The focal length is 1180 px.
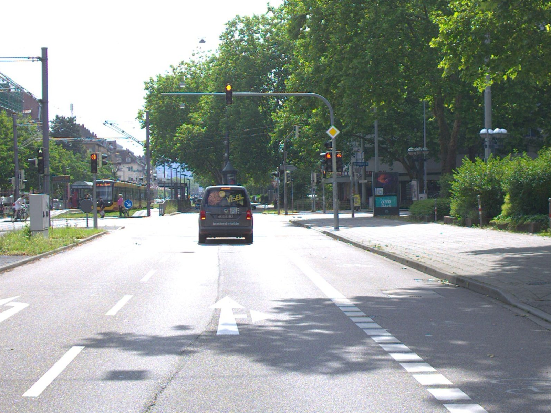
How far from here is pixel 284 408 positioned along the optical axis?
8272 millimetres

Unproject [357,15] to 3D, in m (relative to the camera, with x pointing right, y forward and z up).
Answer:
(4.24, 60.94, 9.82)

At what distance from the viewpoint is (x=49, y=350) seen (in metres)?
11.4

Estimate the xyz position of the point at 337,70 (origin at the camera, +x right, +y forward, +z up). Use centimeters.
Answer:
(350, 6644, 760)

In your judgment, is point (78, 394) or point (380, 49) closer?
point (78, 394)

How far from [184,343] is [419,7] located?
5899cm

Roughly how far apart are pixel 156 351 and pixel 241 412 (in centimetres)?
343

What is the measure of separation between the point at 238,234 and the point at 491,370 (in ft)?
89.5

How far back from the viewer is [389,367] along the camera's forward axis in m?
10.4

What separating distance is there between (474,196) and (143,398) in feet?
118

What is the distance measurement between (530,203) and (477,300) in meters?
19.8

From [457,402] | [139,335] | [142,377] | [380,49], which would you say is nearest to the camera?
[457,402]

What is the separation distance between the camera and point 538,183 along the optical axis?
1394 inches

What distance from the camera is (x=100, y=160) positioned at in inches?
1892

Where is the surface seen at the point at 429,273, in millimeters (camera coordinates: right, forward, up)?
(3086, 23626, -1331)

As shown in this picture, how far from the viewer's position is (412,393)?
893 cm

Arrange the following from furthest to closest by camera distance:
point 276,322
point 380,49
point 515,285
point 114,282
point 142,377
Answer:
point 380,49 → point 114,282 → point 515,285 → point 276,322 → point 142,377

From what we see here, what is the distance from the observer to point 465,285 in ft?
66.1

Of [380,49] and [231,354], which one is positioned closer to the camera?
[231,354]

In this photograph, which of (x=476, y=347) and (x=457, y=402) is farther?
(x=476, y=347)

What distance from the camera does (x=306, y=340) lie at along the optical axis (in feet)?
40.1

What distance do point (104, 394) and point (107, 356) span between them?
202cm

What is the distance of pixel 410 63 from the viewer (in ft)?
198
